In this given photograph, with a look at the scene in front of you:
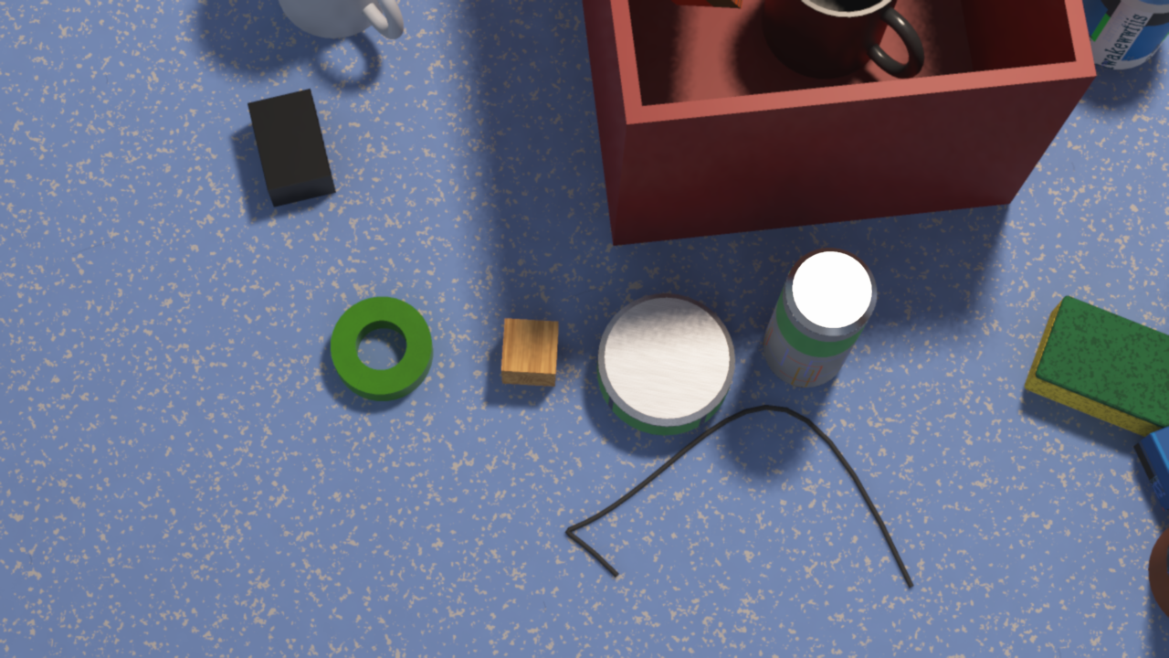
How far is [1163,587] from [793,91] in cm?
39.4

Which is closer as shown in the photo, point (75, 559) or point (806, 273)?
point (806, 273)

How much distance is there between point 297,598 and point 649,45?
426 mm

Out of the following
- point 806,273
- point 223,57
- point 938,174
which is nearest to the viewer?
point 806,273

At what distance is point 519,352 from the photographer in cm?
130.3

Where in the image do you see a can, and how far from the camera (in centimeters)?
(819, 316), 120.8 centimeters

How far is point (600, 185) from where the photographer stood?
4.487 feet

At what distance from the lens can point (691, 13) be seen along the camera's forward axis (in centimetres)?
139.7

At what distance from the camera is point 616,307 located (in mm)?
1346

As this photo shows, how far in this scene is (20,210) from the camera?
1.35 metres

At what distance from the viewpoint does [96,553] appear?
129.8cm

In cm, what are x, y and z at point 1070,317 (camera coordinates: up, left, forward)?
(0.7, -30.3, 131.2)

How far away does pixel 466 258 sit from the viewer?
135.3cm

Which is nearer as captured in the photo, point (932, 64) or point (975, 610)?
point (975, 610)

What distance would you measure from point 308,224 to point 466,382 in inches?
5.77

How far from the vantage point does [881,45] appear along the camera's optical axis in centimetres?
139.4

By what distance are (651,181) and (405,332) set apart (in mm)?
192

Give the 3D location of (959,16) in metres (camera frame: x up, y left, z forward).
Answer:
(0.207, -0.249, 1.401)
